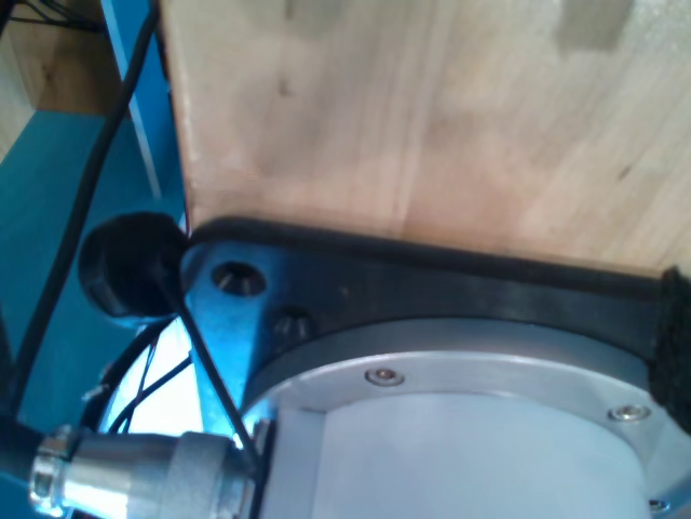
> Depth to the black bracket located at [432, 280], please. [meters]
Approximately 0.12 m.
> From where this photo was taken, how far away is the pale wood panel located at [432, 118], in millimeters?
Around 102 mm.
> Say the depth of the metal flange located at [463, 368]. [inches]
Depth: 5 in.
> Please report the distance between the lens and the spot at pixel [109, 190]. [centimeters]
Around 117 cm.
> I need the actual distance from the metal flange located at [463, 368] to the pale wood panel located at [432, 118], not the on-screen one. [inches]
roughly 2 in
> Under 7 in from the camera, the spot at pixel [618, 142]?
Yes.
